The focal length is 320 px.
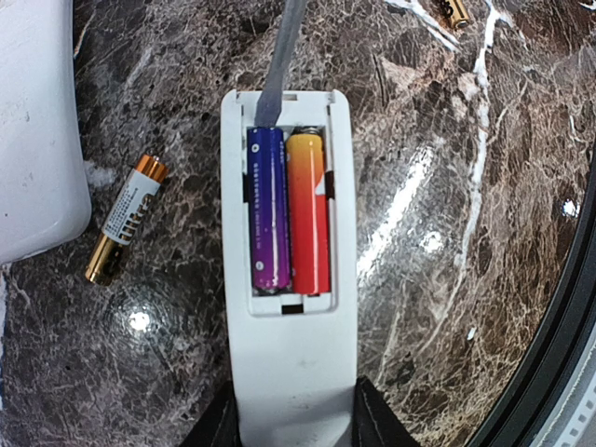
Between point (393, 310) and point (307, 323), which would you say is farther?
point (393, 310)

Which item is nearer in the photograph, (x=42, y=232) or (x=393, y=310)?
(x=42, y=232)

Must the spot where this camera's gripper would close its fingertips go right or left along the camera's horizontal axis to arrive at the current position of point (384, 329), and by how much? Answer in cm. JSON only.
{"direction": "right", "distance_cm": 3.1}

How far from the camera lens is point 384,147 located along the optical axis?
107 mm

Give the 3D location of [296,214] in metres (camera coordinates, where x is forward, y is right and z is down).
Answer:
(0.083, 0.002, -0.003)

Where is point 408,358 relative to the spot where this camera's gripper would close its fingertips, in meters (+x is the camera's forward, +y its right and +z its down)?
(0.015, 0.042, -0.004)

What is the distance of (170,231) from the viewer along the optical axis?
0.318ft

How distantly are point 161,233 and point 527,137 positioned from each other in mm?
160

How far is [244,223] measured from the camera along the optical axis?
0.082 metres

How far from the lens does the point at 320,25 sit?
4.12 inches

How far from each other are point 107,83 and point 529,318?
202mm

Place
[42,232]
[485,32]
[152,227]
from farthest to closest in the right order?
[485,32] > [152,227] > [42,232]

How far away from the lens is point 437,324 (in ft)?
0.357

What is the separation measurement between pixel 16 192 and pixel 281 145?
8.3 centimetres

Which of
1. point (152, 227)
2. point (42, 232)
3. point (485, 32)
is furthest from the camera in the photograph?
point (485, 32)

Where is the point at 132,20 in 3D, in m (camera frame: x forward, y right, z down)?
(0.095, -0.060, -0.078)

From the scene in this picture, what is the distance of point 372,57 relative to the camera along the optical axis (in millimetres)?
107

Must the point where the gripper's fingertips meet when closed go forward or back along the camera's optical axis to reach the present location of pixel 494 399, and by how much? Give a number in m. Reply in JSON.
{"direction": "forward", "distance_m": 0.021}

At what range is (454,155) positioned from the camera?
11.1 centimetres

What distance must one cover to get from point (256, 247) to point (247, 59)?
2.63 inches

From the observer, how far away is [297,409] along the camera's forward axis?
0.081 metres

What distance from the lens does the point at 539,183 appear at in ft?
0.387

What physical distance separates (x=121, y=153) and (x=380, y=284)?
9.8 centimetres

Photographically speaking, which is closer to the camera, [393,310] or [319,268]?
[319,268]

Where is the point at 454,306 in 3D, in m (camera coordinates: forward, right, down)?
(0.110, 0.064, 0.032)

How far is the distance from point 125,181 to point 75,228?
0.076ft

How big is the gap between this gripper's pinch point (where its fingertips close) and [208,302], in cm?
4.1
